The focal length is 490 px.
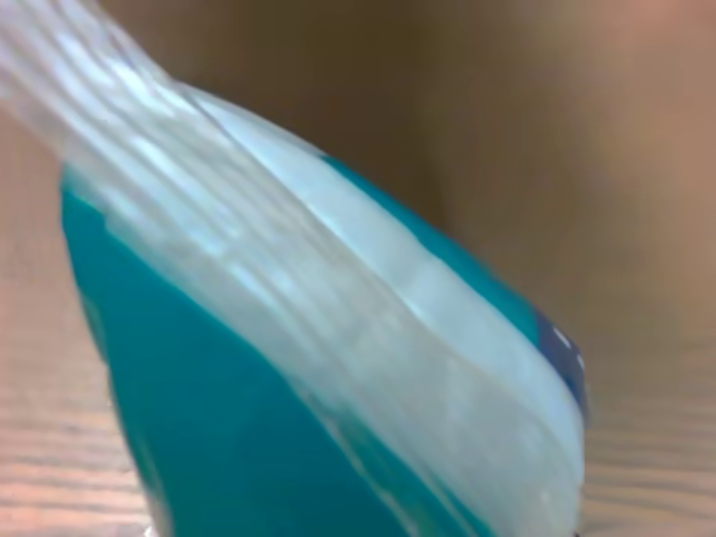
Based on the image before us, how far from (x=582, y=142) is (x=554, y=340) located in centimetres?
7.1

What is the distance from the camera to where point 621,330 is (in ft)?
0.571

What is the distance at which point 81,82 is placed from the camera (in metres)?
0.149

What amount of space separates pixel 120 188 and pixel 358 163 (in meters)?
0.073

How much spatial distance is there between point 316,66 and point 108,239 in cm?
8.3

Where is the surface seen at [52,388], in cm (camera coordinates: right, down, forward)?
(-9.7, 3.8, 16.2)

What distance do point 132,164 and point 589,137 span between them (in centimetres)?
14.9

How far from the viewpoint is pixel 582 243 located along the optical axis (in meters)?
0.168

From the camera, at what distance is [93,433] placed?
0.540 feet

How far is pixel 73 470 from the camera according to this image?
0.544 ft

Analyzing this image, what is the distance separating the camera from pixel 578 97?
16.0 cm

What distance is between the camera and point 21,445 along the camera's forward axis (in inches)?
6.43

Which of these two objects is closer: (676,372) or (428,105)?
(428,105)

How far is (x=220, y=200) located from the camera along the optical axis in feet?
0.499

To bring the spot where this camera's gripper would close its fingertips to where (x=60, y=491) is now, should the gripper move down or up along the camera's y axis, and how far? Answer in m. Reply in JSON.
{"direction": "down", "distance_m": 0.040}

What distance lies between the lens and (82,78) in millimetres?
149

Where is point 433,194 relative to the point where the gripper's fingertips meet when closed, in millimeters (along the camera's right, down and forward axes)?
(19, -59, 66)

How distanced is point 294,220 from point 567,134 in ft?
0.320

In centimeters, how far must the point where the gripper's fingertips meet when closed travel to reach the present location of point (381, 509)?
8.8

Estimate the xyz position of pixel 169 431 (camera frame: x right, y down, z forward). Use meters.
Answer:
(-0.060, 0.052, 0.159)

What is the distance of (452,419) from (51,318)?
0.135 m

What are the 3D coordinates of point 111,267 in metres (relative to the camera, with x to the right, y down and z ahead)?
(-0.075, 0.000, 0.155)

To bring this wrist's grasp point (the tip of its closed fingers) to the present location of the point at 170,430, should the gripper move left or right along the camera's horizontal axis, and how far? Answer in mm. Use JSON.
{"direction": "left", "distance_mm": 66}

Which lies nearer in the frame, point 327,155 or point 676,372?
point 327,155
